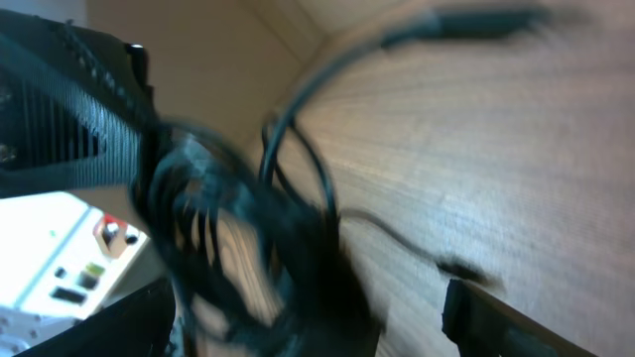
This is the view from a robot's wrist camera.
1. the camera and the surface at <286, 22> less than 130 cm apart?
yes
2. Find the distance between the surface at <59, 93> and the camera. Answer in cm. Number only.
9.4
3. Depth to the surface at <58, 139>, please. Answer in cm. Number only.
9.7
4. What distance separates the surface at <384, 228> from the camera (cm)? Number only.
33.9
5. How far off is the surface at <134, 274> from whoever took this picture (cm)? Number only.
213.6
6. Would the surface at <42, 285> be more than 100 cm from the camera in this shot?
yes
